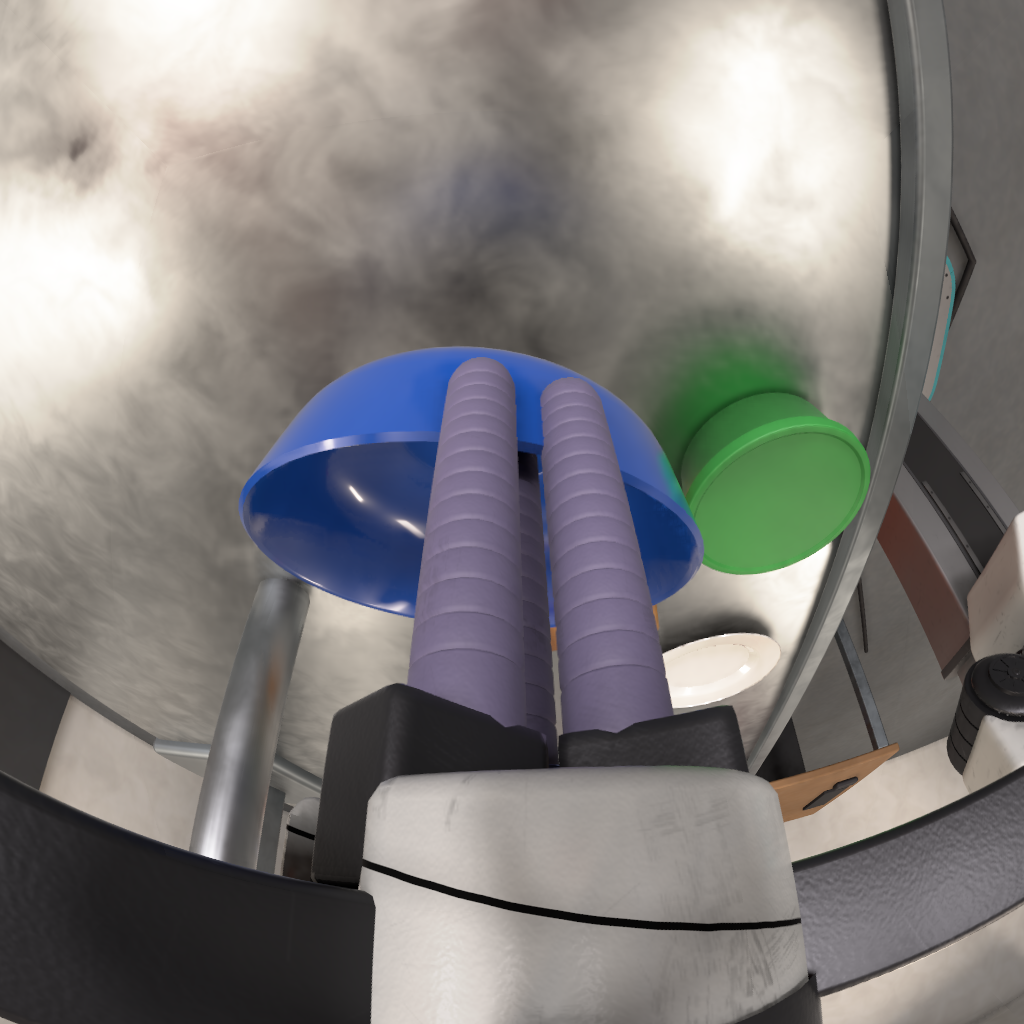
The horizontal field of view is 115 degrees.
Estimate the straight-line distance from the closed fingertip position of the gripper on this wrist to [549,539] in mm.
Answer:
54

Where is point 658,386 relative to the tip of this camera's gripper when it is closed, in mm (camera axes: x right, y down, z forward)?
(85, -45, 152)

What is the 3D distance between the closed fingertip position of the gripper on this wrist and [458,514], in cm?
6.3

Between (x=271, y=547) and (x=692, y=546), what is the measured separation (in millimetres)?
158

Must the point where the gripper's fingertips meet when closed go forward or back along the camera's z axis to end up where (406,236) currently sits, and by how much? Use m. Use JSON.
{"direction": "forward", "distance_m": 0.087}

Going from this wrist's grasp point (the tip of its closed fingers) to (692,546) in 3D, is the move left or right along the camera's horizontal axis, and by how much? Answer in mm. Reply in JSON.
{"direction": "right", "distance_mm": 56}

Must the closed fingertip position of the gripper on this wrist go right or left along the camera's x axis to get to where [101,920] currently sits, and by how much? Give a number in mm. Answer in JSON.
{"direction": "left", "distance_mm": 28}

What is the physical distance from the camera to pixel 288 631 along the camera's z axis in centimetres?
39.5

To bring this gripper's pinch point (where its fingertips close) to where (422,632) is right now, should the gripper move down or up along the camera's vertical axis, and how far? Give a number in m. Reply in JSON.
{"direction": "down", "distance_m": 0.047}

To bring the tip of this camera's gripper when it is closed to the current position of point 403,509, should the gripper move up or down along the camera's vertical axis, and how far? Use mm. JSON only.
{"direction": "down", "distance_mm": 28}

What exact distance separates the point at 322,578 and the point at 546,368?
14.7 cm

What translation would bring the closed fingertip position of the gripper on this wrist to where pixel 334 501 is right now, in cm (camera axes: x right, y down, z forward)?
(-8.3, 2.5, 8.6)

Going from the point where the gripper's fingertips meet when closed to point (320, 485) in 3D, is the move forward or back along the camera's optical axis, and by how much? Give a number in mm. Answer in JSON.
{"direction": "forward", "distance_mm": 74}

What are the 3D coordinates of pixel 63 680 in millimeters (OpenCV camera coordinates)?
(-3618, 1359, 2836)

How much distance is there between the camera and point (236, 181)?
193 mm

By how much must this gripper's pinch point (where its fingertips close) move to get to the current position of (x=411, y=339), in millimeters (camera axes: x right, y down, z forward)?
(-57, -65, 129)

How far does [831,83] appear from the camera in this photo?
153mm

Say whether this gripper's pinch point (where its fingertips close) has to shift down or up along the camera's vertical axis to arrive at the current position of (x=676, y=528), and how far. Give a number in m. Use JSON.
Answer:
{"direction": "down", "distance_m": 0.036}

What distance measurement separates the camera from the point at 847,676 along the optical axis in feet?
8.534

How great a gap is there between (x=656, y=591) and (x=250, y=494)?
15.9 centimetres
